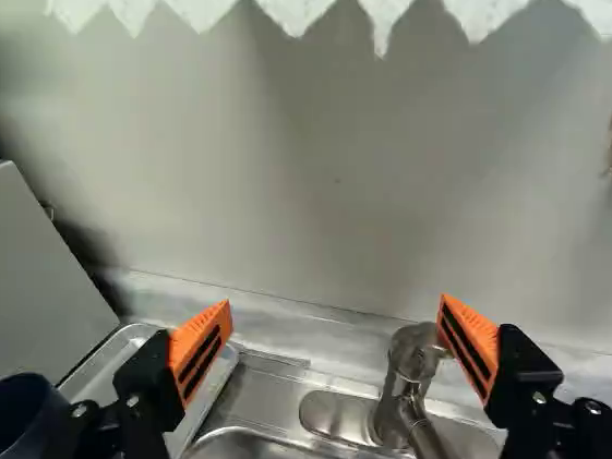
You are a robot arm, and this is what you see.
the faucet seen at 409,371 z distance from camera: 22.9 centimetres
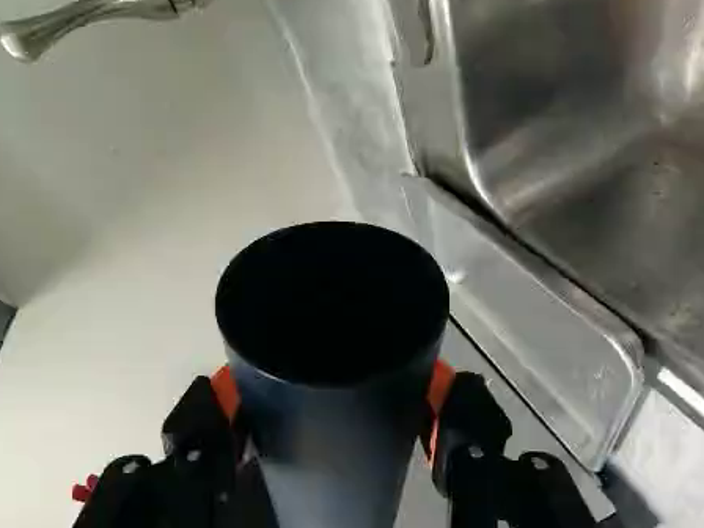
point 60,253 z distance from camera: 42.2 centimetres
